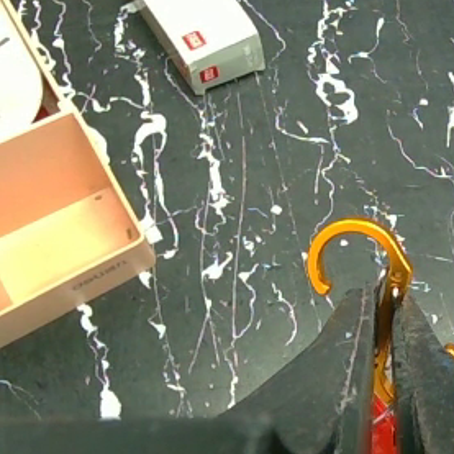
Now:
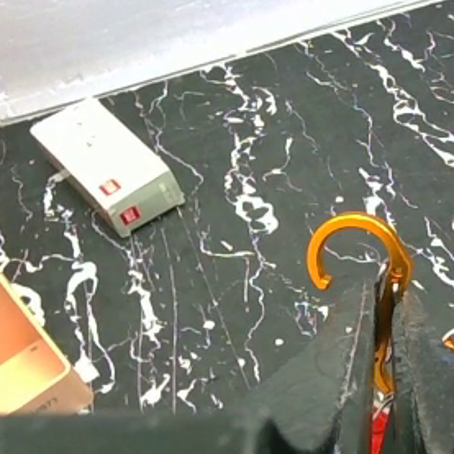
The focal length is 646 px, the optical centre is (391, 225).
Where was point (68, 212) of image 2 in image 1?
[139, 51]
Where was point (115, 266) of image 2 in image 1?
[186, 125]
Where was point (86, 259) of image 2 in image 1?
[156, 110]
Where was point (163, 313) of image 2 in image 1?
[231, 187]
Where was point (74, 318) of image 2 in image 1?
[140, 173]
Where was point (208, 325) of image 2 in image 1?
[276, 210]
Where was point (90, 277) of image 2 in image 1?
[160, 131]
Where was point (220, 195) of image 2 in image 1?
[301, 69]
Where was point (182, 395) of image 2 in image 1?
[243, 277]
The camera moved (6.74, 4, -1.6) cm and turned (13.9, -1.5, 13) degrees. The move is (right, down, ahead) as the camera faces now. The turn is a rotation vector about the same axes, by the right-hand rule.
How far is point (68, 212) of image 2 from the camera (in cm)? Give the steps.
In image 1: (139, 51)
Lens distortion: small
With the camera's turn undone = (139, 51) rotated by (-13.9, 1.5, -13) degrees = (150, 268)
Parallax in x = 150 - 68 = 82 px
Pixels from centre = 150 - 391 = -241 px
Depth = (focal length × move right - pixels from centre × move ahead) / parallax = (646 × 6.74 - (-241) × (-1.6)) / 82 = (4354.04 - 385.6) / 82 = 3968.44 / 82 = 48.4 cm
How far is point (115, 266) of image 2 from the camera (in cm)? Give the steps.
In image 1: (186, 125)
Lens distortion: small
With the camera's turn undone = (186, 125) rotated by (-13.9, 1.5, -13) degrees = (205, 328)
Parallax in x = 205 - 115 = 90 px
Pixels from centre = 205 - 391 = -186 px
Depth = (focal length × move right - pixels from centre × move ahead) / parallax = (646 × 6.74 - (-186) × (-1.6)) / 90 = (4354.04 - 297.6) / 90 = 4056.44 / 90 = 45.1 cm
